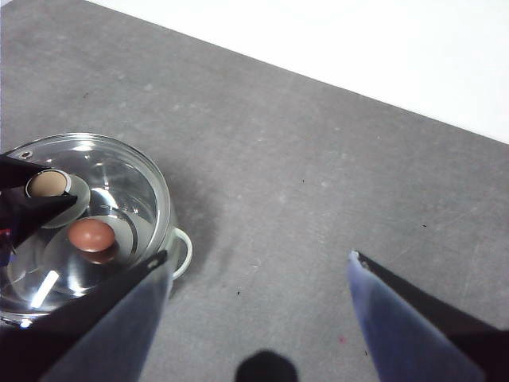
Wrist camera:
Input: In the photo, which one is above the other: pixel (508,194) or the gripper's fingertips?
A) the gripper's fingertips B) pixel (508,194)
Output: B
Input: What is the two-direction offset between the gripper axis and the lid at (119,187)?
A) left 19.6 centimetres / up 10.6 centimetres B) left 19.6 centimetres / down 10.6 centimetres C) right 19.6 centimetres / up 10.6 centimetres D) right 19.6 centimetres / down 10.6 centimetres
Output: B
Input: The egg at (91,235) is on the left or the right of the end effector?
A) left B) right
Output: A
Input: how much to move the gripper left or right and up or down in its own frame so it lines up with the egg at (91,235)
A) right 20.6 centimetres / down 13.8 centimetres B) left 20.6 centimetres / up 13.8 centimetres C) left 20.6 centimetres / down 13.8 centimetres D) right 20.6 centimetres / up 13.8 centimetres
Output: C
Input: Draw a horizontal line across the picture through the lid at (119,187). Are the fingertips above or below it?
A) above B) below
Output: B
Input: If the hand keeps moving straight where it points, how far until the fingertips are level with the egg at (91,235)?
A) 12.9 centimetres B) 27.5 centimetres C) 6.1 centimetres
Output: B
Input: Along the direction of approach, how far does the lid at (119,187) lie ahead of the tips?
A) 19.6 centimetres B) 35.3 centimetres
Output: B
